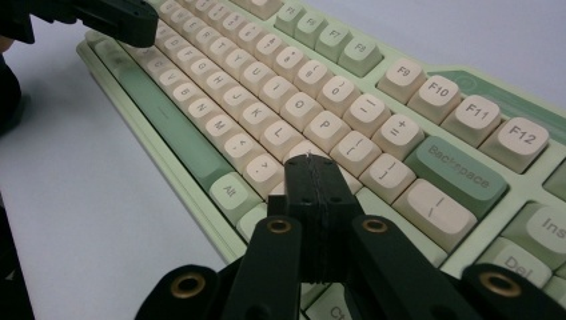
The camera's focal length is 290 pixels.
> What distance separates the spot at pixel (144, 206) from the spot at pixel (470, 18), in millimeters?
roughly 256 mm
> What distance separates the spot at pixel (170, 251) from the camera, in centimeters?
Somewhere near 15.6 cm.
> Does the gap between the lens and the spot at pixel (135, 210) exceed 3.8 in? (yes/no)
Yes
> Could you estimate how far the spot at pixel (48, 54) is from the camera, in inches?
The camera is 10.9 in from the spot at pixel (48, 54).
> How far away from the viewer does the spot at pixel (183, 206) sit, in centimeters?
I'd estimate 16.9 cm.
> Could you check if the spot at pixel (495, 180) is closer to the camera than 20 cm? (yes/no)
Yes
